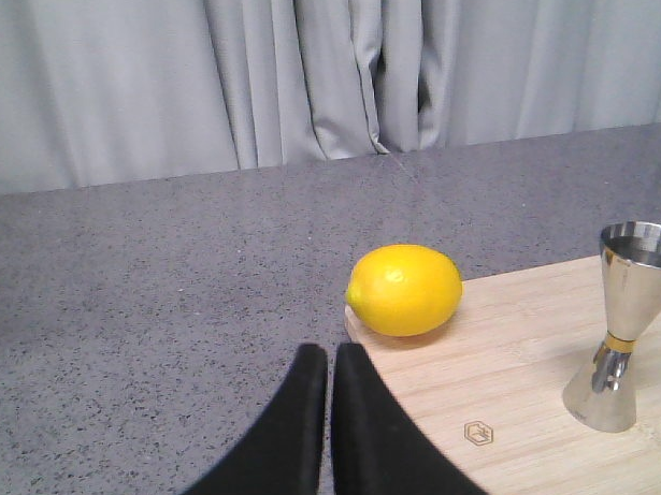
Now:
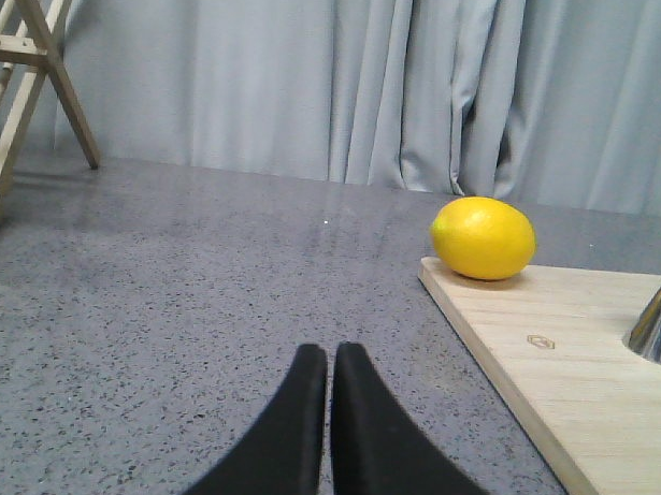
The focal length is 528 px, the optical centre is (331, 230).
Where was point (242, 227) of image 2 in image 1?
[142, 291]
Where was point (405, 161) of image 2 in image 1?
[320, 129]
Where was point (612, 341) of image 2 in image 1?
[552, 404]
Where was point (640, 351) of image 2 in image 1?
[582, 413]
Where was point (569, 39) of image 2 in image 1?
out of view
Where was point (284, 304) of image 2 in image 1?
[196, 430]
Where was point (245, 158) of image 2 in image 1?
[138, 164]
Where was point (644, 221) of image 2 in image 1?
[576, 143]
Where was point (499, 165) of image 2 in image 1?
[420, 112]
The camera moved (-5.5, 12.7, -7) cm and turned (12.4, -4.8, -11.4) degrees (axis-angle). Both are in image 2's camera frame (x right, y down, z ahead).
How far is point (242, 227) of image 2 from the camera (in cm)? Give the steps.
Same point in image 1: (142, 291)
Lens distortion: small
Without the rotation = (142, 291) rotated by (-12.4, 4.8, 11.4) degrees = (164, 372)
Shift in y = 372 - 227 = 145 px
Pixels from centre = 372 - 230 = 142 px
Depth = (focal length × move down - pixels from centre × move ahead) / shift = (528 × 12.7 - 142 × (-7)) / 145 = (6705.6 - (-994)) / 145 = 7699.6 / 145 = 53.1 cm
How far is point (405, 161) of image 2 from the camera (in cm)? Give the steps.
Same point in image 1: (320, 129)
Lens distortion: small
Without the rotation = (320, 129) rotated by (-12.4, 4.8, 11.4) degrees = (373, 248)
Shift in y = 248 - 161 = 87 px
Pixels from centre = 248 - 230 = 18 px
Depth = (focal length × move down - pixels from centre × move ahead) / shift = (528 × 12.7 - 18 × (-7)) / 87 = (6705.6 - (-126)) / 87 = 6831.6 / 87 = 78.5 cm
